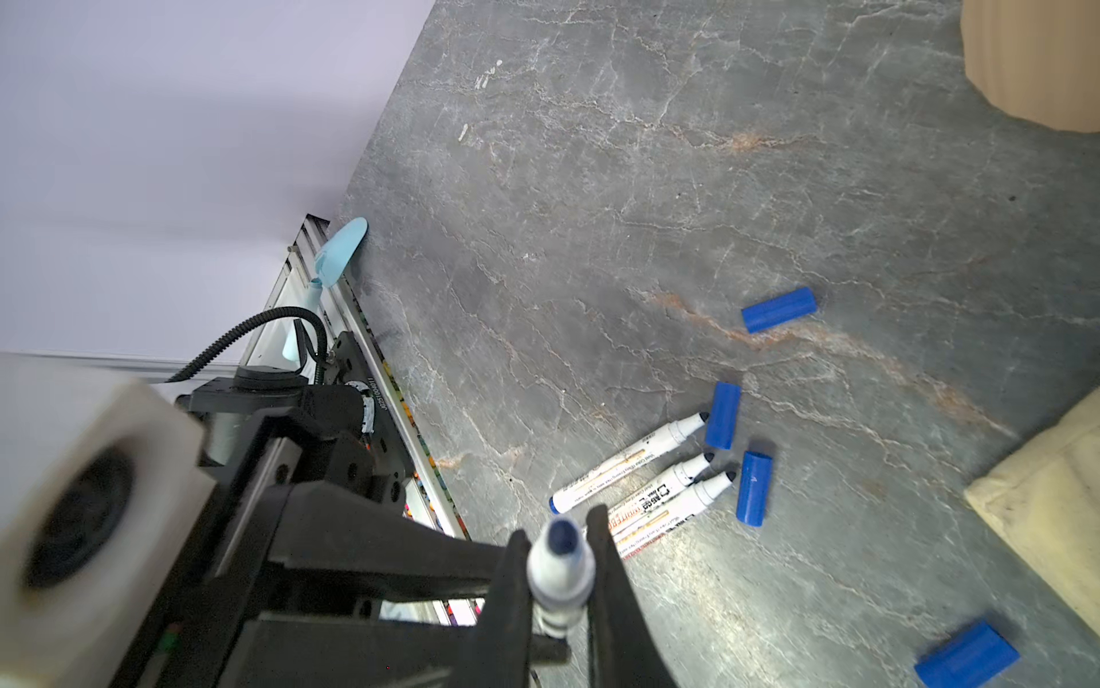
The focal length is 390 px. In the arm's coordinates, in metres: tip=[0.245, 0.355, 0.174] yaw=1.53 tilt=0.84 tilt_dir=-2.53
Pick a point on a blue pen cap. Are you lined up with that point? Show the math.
Blue pen cap: pixel (796, 304)
Where the gripper would land if it went straight down: (702, 464)
Offset right in the picture ≈ 0.052 m
Offset up in the picture ≈ 0.080 m
Picture right, in the arm's axes = (cos(yaw), sin(yaw)) = (cos(1.53), sin(1.53)) = (0.041, 0.999)
Picture up, in the arm's axes = (-sin(yaw), cos(yaw)) = (-0.999, 0.041)
Move = offset right · picture right + offset up · picture up = 0.052 · (0.041, 0.999) + 0.080 · (-0.999, 0.041) = (-0.078, 0.055) m
New position = tip + move = (0.245, 0.355) + (-0.078, 0.055) = (0.167, 0.410) m
Length of the move = √((-0.078)² + 0.055²) = 0.095 m
Lined up (within 0.02 m)? 0.095 ≥ 0.02, so no
